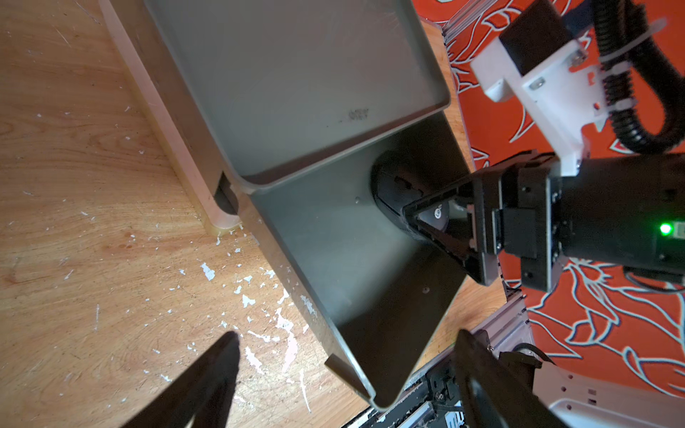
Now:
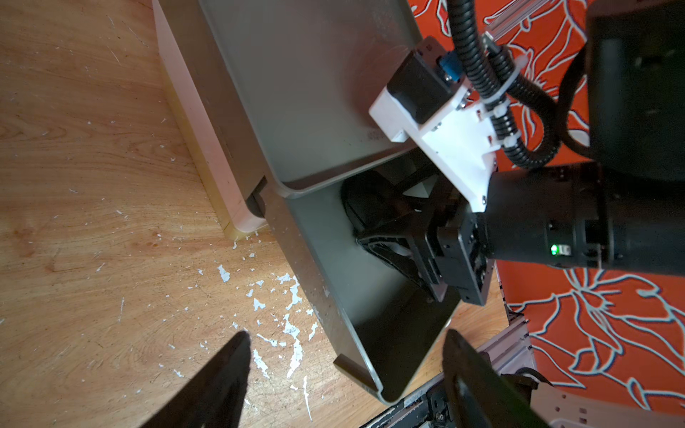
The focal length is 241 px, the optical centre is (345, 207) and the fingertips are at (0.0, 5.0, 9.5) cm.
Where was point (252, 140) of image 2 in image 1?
[204, 127]
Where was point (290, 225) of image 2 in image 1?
[260, 224]
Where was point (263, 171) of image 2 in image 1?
[221, 166]
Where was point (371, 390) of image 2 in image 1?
[363, 396]
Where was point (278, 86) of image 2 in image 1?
[236, 59]
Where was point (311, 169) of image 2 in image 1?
[284, 157]
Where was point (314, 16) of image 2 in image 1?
out of view
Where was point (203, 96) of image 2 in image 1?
[153, 79]
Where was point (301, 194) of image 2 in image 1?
[269, 188]
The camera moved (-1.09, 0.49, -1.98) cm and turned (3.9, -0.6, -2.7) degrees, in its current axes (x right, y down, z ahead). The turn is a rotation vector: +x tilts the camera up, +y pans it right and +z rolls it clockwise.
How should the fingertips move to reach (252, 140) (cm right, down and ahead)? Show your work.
In image 1: (204, 127)
Lens distortion: small
With the camera's turn undone = (204, 127) rotated by (-3.9, 0.6, 2.7) degrees = (214, 139)
Shift in x = 214 - 252 = -38 px
Pixels from centre = 214 - 345 = -131 px
Depth = (focal length * move right - pixels from centre * move ahead) / shift = (241 * (-1.09) - (-131) * (-1.98)) / (-38) = (-262.69 - 259.38) / (-38) = -522.07 / (-38) = 13.7 cm
Right of the camera ≈ -5.3 cm
Down from the camera ≈ -3.6 cm
Offset = (right, down, depth) - fingertips = (-5.3, -3.6, 13.7) - (0.0, 5.0, 9.5) = (-5.3, -8.6, 4.2) cm
Between the fingers? no
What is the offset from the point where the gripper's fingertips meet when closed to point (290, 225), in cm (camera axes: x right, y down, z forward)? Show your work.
In image 1: (260, 224)
Lens distortion: small
With the camera's turn undone = (260, 224) rotated by (-3.9, 0.6, 2.7) degrees = (261, 237)
Shift in x = 261 - 290 = -29 px
Pixels from centre = 261 - 345 = -84 px
Depth = (focal length * move right - pixels from centre * move ahead) / shift = (241 * (-1.09) - (-84) * (-1.98)) / (-29) = (-262.69 - 166.32) / (-29) = -429.01 / (-29) = 14.8 cm
Right of the camera = (x - centre x) * depth / focal length = (290 - 345) * 14.8 / 241 = -3.4 cm
Down from the camera = (y - centre y) * depth / focal length = (225 - 207) * 14.8 / 241 = 1.1 cm
Offset = (right, down, depth) - fingertips = (-3.4, 1.1, 14.8) - (0.0, 5.0, 9.5) = (-3.4, -3.9, 5.3) cm
Between the fingers? no
